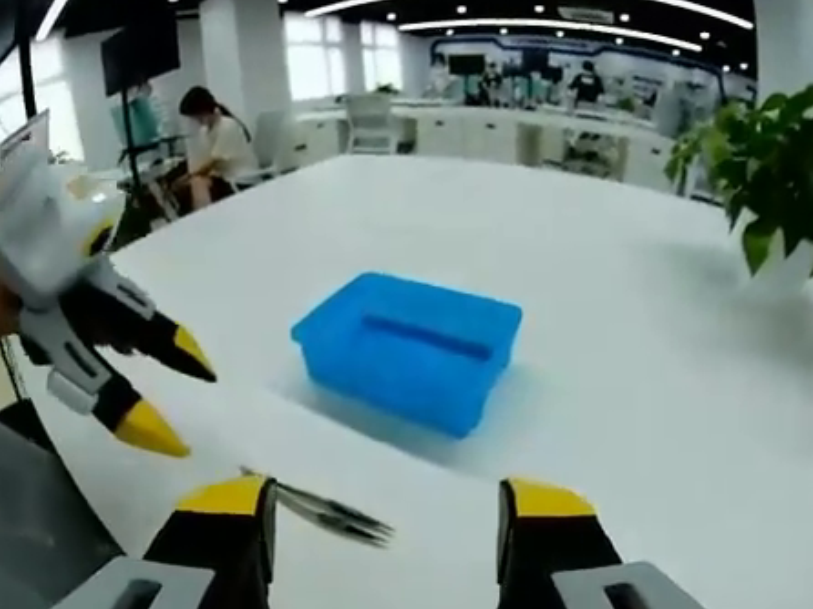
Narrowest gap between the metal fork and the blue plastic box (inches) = 3.2 inches
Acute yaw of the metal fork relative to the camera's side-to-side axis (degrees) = 24°
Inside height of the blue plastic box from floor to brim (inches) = 2.0 inches
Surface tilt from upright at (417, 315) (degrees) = 11°
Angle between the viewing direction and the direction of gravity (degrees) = 57°
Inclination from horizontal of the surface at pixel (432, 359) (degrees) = 1°
